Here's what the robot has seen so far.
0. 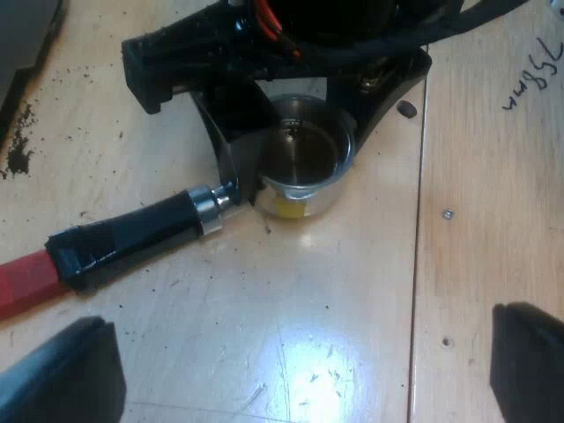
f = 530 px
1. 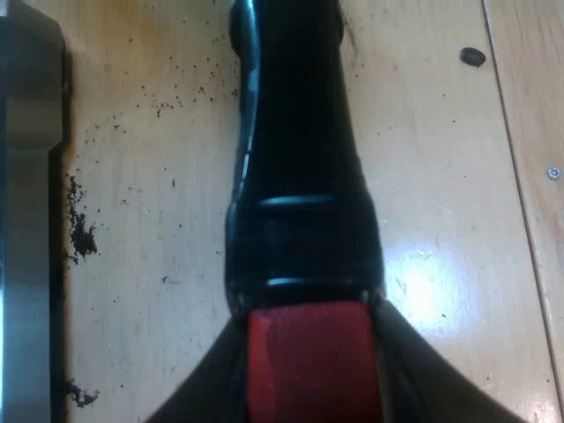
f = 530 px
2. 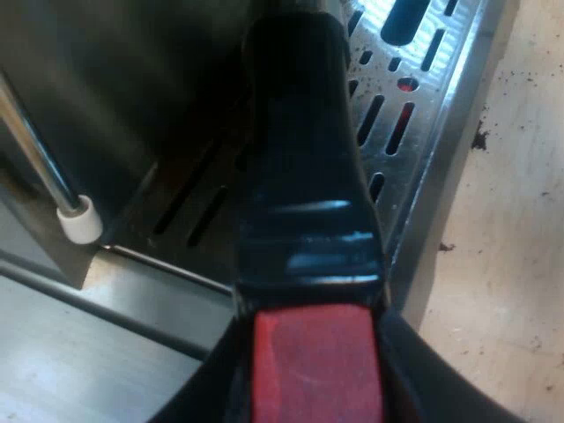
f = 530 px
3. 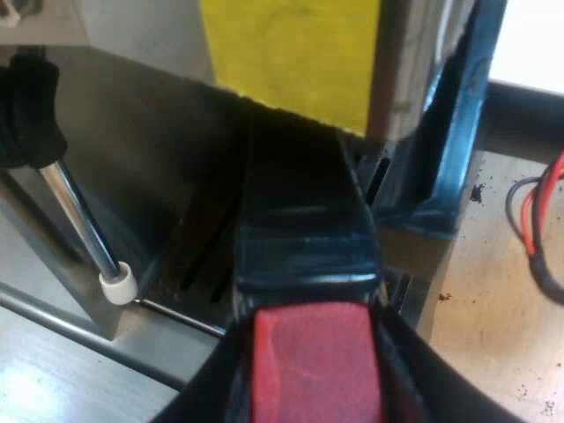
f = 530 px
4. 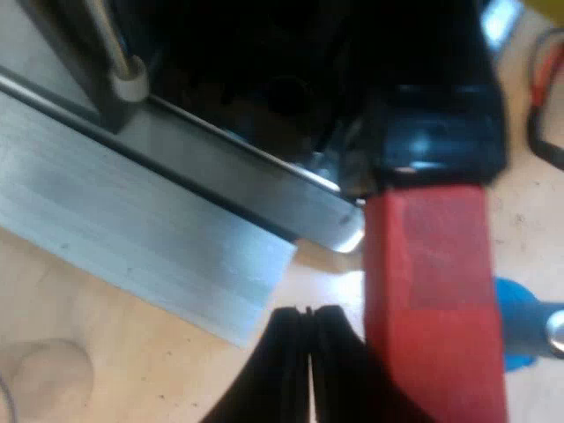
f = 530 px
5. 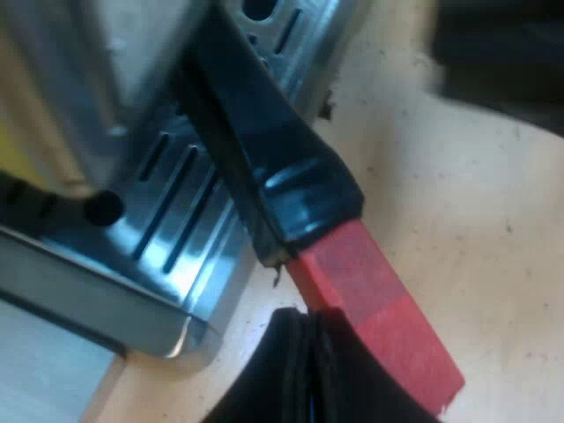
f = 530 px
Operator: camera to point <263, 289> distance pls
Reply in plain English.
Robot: Its depth is about 12.5 in.
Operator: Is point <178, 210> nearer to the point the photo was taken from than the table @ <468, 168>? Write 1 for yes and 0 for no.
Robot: 1
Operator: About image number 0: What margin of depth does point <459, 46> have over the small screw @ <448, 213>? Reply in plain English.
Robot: Roughly 1.9 in farther from the camera.
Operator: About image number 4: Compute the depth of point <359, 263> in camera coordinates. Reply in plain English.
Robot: 11.4 in.
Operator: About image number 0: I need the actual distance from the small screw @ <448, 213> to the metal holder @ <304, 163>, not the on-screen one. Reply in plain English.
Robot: roughly 3.4 in
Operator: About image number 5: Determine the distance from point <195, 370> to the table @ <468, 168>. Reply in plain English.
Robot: I'd say 8.9 in.
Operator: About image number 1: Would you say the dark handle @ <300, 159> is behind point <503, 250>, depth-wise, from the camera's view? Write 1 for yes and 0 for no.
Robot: 0
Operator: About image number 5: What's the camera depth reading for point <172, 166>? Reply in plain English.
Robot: 10.7 in from the camera.
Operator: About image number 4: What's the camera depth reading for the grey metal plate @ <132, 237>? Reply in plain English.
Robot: Close to 9.1 in.
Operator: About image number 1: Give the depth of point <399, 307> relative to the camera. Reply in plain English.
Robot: Around 10.2 in.
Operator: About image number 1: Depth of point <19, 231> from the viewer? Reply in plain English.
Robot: It's about 9.9 in away.
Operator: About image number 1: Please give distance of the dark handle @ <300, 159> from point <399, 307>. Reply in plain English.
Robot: ~6.7 in
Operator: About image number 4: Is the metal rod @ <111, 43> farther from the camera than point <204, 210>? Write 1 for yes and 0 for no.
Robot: 0
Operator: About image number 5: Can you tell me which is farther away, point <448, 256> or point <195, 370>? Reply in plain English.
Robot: Point <448, 256> is more distant.
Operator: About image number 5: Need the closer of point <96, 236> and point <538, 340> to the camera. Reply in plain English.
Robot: Point <96, 236> is the nearer one.
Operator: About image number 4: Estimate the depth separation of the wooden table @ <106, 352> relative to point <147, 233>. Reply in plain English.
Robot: Around 1.6 in deeper.
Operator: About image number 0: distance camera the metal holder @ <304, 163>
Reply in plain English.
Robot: Roughly 11.3 in from the viewpoint.
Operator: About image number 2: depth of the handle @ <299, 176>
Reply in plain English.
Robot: Roughly 4.0 in.
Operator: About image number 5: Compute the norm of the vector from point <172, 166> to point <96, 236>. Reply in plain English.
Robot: That's roughly 2.0 in.
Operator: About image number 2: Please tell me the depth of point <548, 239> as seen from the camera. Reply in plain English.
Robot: Looks like 11.3 in.
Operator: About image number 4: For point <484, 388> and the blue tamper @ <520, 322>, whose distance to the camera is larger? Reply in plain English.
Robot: My answer is the blue tamper @ <520, 322>.
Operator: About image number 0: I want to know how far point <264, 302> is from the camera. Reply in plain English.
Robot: It's 10.9 in away.
